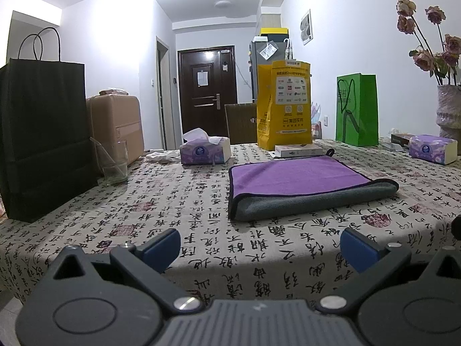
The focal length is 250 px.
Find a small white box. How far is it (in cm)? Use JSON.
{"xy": [295, 150], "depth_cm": 73.1}
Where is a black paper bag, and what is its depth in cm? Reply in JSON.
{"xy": [54, 147], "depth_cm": 39.7}
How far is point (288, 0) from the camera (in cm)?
294.0
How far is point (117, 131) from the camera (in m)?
0.616
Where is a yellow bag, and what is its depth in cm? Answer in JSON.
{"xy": [283, 99], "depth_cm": 79.4}
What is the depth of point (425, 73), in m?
0.893
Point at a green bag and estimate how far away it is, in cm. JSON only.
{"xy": [356, 127], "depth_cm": 85.5}
